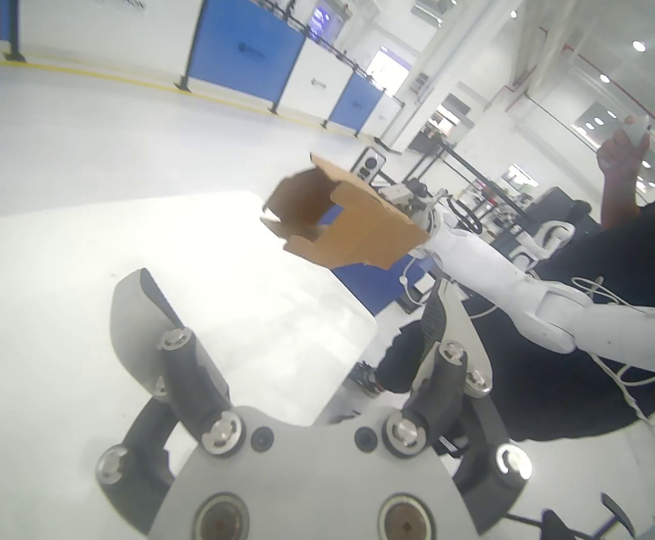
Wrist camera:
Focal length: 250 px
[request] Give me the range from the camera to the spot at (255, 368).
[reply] 0.44m
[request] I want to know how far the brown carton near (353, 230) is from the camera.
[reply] 0.21m
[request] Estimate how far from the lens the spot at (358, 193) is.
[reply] 0.19m
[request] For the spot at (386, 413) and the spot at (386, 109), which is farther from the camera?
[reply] the spot at (386, 109)
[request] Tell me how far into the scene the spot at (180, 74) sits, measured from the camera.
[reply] 2.56m
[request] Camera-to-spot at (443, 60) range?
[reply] 4.54m
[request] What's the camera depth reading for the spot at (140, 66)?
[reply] 2.27m
